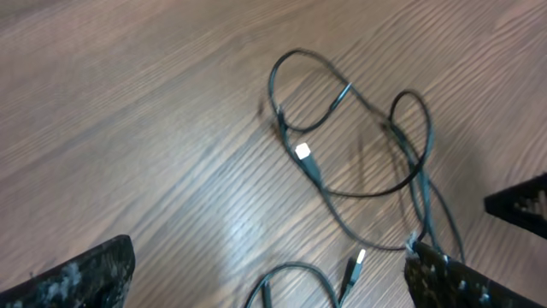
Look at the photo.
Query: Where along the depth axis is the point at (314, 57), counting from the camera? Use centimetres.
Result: ~38.1 centimetres.
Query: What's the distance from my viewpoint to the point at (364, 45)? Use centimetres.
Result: ~40.7 centimetres.
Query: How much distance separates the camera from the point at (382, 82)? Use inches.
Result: ~15.5 inches.
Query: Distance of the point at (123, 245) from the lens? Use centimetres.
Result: ~8.7 centimetres.
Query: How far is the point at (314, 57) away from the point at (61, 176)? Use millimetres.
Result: ~326 millimetres.
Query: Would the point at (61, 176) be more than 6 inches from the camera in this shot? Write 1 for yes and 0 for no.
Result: 1
